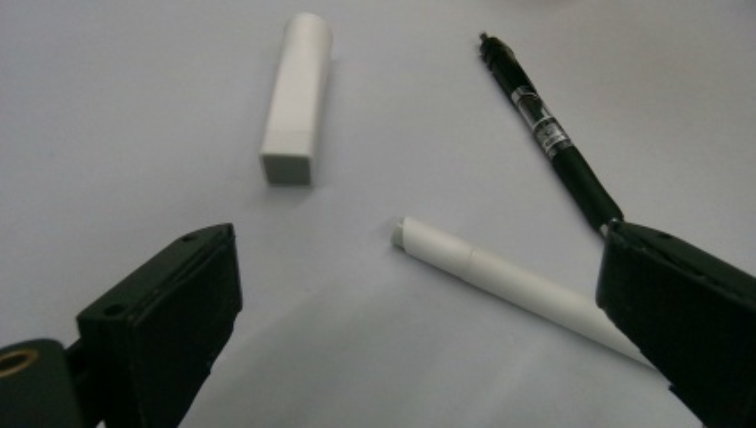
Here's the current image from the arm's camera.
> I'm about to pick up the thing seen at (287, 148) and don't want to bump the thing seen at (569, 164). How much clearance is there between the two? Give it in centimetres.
8
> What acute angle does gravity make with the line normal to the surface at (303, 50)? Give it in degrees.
6
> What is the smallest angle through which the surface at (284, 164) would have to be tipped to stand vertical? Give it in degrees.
1
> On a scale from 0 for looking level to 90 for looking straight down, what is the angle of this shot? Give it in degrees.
56
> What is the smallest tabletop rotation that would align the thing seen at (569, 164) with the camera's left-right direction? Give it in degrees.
76
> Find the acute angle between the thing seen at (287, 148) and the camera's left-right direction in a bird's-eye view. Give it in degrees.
89
